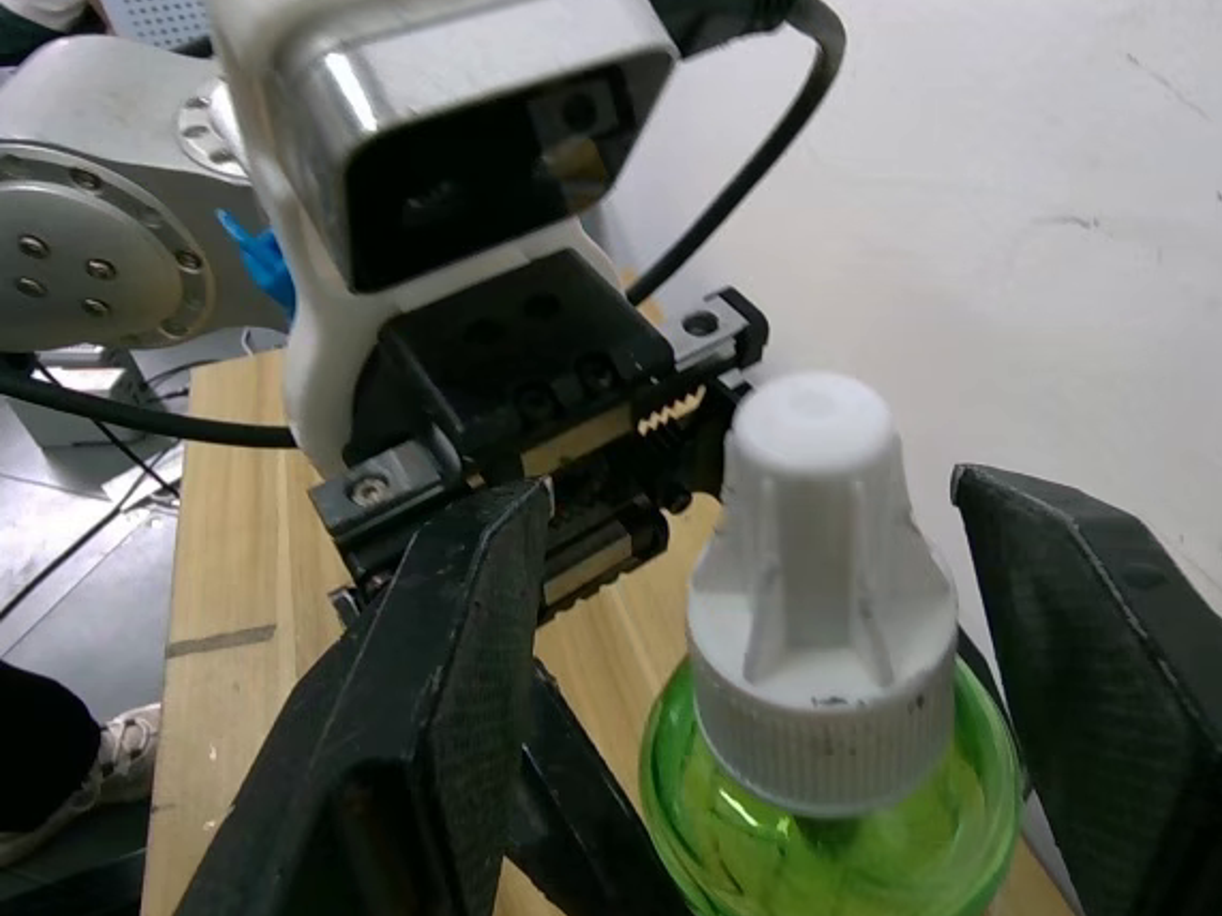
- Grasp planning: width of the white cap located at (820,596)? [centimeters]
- It measures about 2.8 cm.
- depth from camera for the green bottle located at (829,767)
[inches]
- It's 3.4 in away.
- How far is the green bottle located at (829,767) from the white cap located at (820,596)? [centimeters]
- 1.8 cm or so.
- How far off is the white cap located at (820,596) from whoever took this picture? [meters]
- Its depth is about 0.084 m.
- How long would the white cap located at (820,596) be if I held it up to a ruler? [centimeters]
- Around 4.6 cm, longest side.
